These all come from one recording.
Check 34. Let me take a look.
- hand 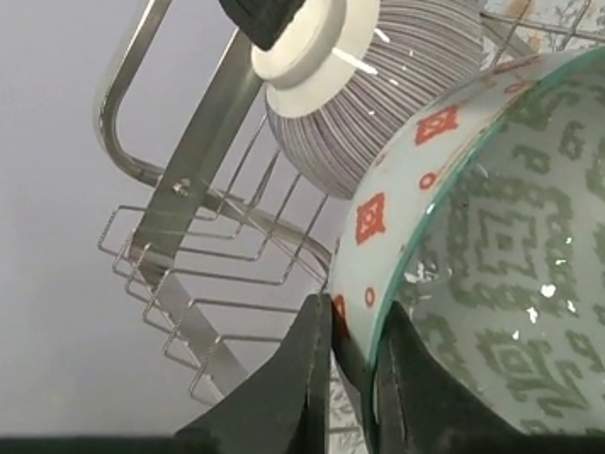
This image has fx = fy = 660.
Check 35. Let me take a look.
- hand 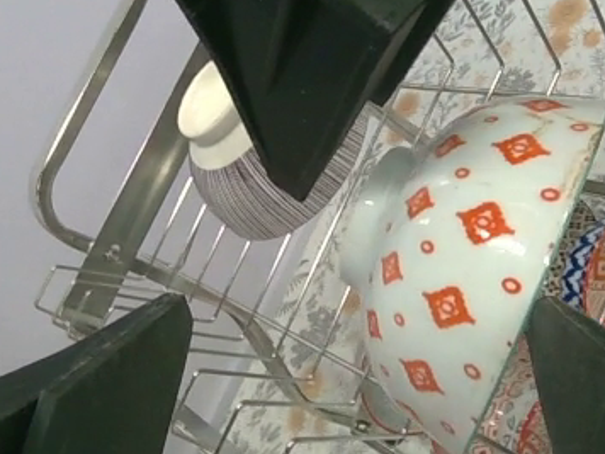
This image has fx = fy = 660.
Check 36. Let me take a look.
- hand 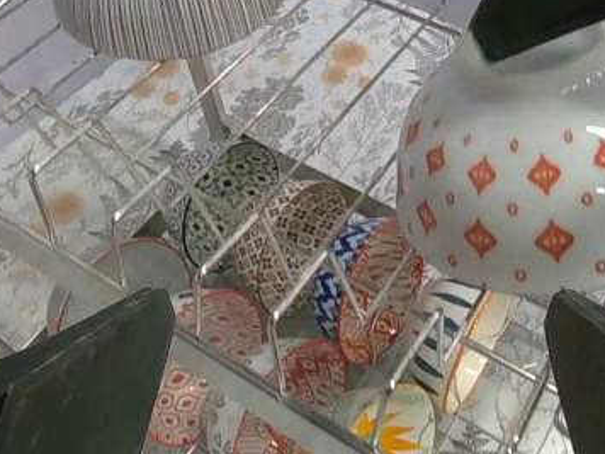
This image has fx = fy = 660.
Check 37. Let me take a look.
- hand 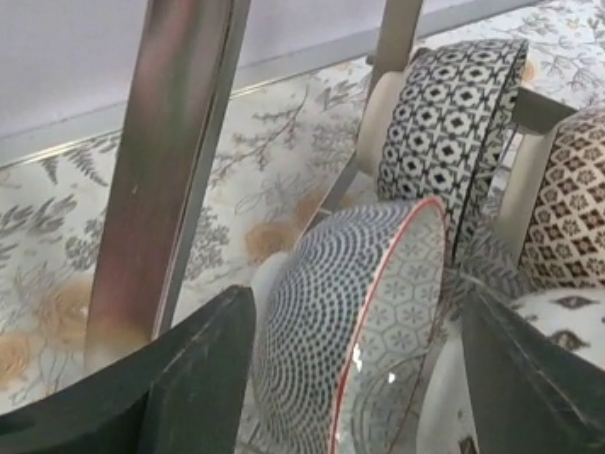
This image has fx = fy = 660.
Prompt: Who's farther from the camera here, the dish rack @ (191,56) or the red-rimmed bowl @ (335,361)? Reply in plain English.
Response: The red-rimmed bowl, it's more distant.

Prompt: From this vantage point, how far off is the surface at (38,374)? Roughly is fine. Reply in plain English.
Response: 33 centimeters, roughly.

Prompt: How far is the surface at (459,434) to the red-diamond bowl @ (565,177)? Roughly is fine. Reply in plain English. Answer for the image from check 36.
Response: They're about 39 centimeters apart.

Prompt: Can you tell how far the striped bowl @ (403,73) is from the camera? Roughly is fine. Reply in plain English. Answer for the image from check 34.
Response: Looks like 26 centimeters.

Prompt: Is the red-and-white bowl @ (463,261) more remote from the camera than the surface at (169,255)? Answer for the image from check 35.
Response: No

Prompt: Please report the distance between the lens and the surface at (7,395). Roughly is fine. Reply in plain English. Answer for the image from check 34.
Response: The camera is 71 centimeters from the surface at (7,395).

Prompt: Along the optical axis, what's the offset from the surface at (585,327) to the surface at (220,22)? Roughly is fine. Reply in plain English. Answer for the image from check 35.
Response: The gap is 5 centimeters.

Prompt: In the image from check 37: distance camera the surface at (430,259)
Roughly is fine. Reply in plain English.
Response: I'd estimate 28 centimeters.

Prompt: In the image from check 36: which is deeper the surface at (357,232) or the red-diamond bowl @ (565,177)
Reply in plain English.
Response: The surface at (357,232), I'd say.

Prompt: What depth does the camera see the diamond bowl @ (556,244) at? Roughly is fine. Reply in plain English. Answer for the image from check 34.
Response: Roughly 17 centimeters from the viewpoint.

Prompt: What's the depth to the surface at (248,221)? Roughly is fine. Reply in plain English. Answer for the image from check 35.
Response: It's 34 centimeters away.

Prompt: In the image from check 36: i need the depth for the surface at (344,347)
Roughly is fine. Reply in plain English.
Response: The camera is 50 centimeters from the surface at (344,347).

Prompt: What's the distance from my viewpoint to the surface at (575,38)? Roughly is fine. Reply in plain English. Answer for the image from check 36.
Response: 18 centimeters.

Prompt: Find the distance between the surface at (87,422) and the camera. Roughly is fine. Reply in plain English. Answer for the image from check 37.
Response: It's 8 centimeters away.

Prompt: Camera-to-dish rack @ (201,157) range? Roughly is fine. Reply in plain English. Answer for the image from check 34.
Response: Close to 40 centimeters.

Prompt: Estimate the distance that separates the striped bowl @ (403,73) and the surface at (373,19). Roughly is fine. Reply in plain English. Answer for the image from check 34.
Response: Around 3 centimeters.

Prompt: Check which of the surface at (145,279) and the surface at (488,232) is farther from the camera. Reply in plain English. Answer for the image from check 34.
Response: The surface at (145,279) is deeper.

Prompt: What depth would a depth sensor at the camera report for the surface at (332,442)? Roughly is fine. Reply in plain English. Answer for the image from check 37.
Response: The surface at (332,442) sits about 20 centimeters away.

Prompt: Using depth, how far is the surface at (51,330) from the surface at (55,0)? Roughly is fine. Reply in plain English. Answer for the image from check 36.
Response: Somewhere around 27 centimeters.

